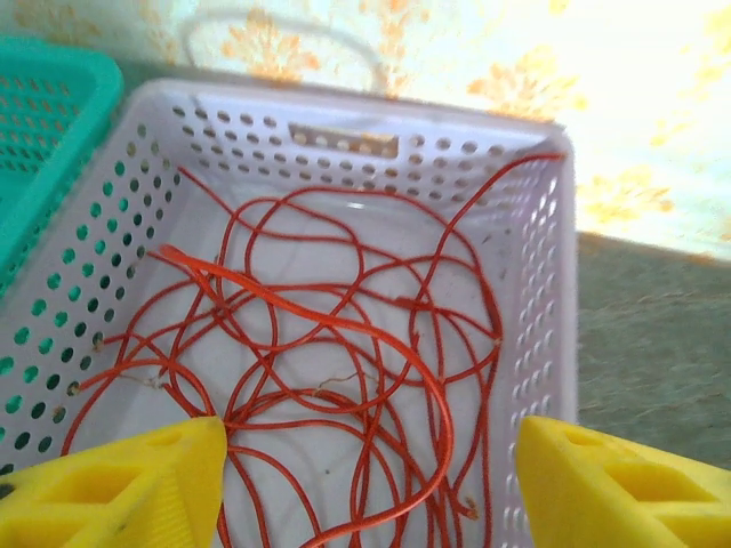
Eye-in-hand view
**Question:** Will the fingertips go beyond the white basket at [252, 139] if the gripper is pushed forward 4 in?
**Answer:** No.

**Question:** Would the gripper be moving away from the white basket at [252, 139] if it shifted to the right?
**Answer:** Yes.

**Question:** Judging by the camera view, is the teal basket at [59, 91] within 4.7 in of the gripper's fingertips, straight-line?
**Answer:** No.

**Question:** Which vertical direction in the image takes the gripper toward the white basket at [252, 139], down or up?
**Answer:** Up.

